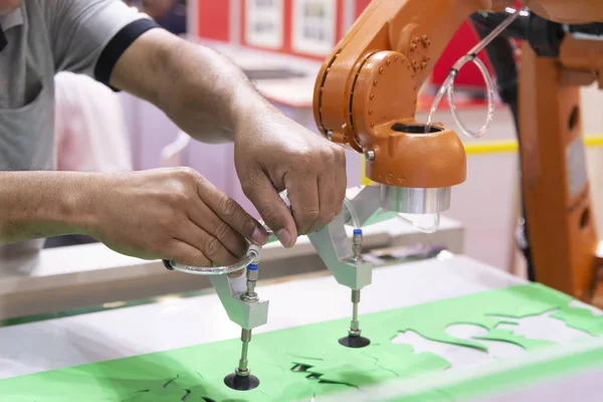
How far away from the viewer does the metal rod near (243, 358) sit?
It's 44.4 inches away.

